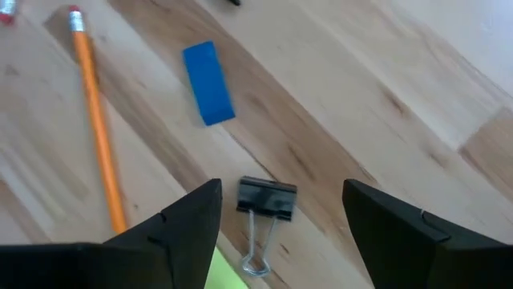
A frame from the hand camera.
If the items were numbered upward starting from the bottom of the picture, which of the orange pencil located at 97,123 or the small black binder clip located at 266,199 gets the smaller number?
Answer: the small black binder clip
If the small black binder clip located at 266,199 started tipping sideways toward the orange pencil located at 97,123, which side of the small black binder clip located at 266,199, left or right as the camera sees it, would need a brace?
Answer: left
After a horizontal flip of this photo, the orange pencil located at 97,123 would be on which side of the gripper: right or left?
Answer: right
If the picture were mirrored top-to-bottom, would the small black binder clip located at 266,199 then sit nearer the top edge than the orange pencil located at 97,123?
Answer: yes
